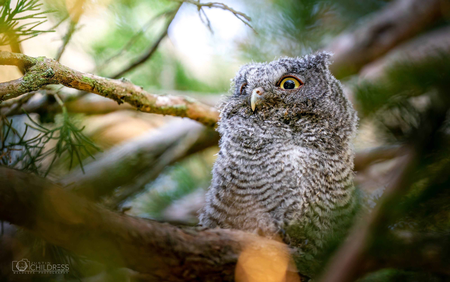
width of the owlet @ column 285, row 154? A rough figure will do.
0.11 meters
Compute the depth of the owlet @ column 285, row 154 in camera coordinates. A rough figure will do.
0.26 meters
